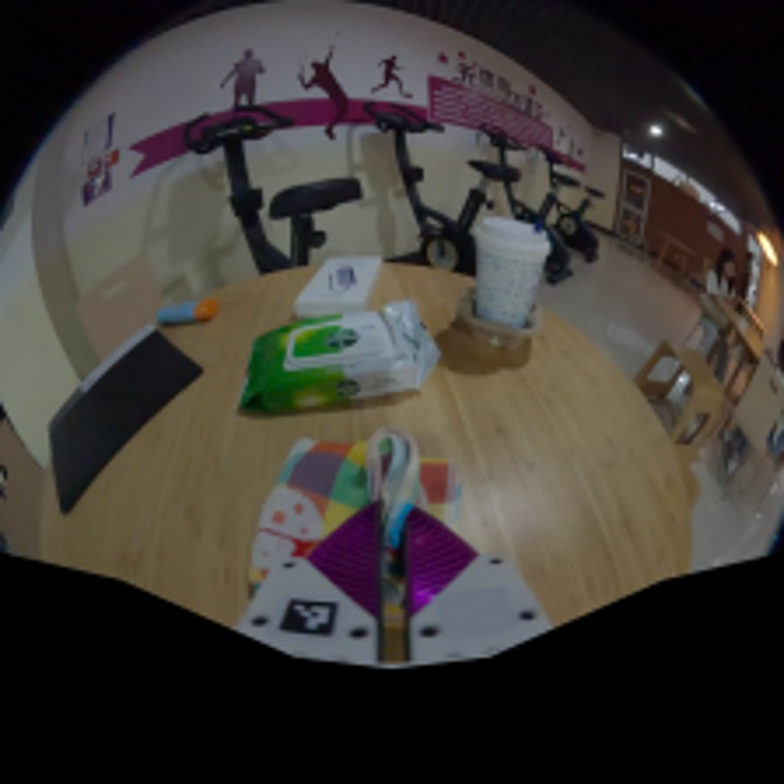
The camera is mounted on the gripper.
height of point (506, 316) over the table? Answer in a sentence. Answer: Its height is 0.046 meters.
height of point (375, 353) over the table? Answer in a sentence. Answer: Its height is 0.041 meters.
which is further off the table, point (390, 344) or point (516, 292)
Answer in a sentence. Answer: It's point (516, 292).
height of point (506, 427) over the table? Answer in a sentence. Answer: It's 0.000 meters up.
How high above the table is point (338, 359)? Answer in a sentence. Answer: Its height is 0.040 meters.
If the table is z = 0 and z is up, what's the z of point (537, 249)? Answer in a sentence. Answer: It's 0.137 meters up.
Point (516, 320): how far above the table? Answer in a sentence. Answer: It's 0.043 meters up.
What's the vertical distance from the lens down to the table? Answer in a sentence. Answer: It's 0.231 meters up.
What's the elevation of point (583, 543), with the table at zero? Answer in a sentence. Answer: Its height is 0.000 meters.
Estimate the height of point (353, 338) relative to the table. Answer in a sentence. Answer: It's 0.042 meters up.
